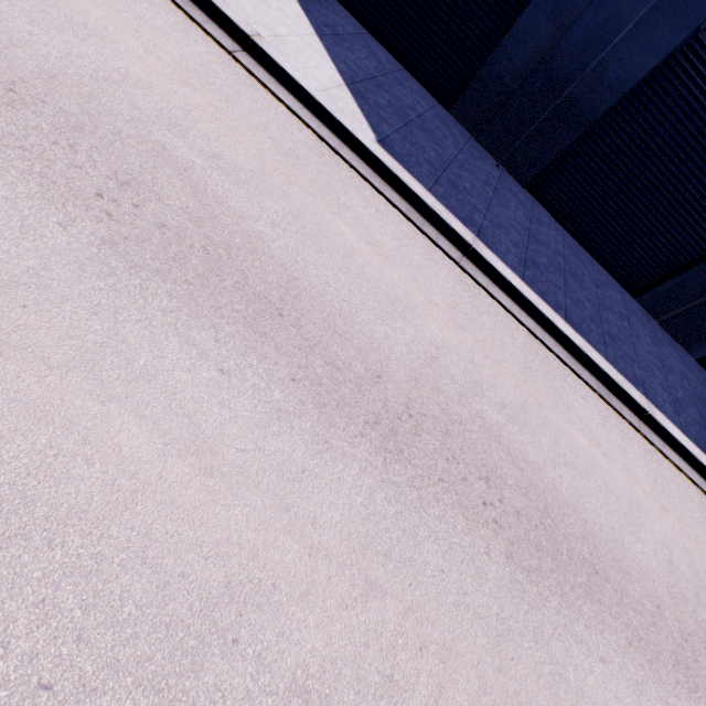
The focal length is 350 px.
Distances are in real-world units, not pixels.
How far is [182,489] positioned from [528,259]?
7765 millimetres

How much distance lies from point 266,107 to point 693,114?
391 inches

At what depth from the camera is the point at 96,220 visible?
123 inches

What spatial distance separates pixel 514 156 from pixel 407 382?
9.02 m

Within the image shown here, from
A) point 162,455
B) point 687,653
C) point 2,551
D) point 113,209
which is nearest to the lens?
point 2,551

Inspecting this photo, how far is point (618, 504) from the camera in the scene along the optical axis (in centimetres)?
543

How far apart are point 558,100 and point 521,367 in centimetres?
741

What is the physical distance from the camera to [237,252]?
12.5 feet

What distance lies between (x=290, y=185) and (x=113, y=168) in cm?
210

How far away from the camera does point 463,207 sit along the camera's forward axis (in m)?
7.07

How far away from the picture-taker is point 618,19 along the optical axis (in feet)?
24.6

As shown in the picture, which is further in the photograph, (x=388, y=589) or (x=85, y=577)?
(x=388, y=589)

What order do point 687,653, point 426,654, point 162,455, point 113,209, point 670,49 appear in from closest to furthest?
point 162,455, point 426,654, point 113,209, point 687,653, point 670,49

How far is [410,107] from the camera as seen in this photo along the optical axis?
325 inches

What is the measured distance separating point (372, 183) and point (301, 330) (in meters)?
3.56

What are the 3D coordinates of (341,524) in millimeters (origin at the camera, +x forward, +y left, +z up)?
(3004, 99, -1460)

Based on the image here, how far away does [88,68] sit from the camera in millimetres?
3914

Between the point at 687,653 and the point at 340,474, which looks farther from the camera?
the point at 687,653

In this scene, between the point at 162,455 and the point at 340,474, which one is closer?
the point at 162,455

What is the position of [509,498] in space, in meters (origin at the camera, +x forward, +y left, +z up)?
(4.23, -1.87, -1.74)

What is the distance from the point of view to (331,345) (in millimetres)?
3885

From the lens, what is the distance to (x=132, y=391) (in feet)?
8.68

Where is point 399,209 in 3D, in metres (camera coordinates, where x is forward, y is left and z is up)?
(6.09, -0.81, 2.48)
